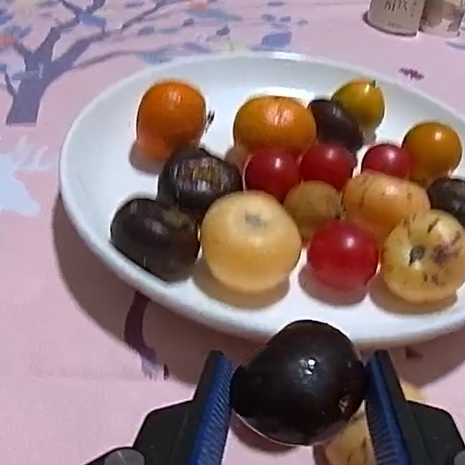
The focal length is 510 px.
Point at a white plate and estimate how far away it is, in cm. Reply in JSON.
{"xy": [93, 186], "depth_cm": 24.5}
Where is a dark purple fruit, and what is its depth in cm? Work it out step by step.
Position in the image: (297, 392)
Endpoints: (255, 430), (351, 344)
Span in the image = sqrt((351 - 255)^2 + (430 - 344)^2) = 129 px
Actual span ≈ 3.0 cm
Distance = focal length * actual span / span in the image = 510 * 3.0 / 129 = 11.9 cm
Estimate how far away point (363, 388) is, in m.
0.117
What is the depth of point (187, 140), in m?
0.274
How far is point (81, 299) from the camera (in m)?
0.216
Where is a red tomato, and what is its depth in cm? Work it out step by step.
Position in the image: (343, 250)
Endpoints: (310, 242), (378, 268)
Span in the image = sqrt((378 - 310)^2 + (268 - 242)^2) = 73 px
Actual span ≈ 3.2 cm
Distance = focal length * actual span / span in the image = 510 * 3.2 / 73 = 22.4 cm
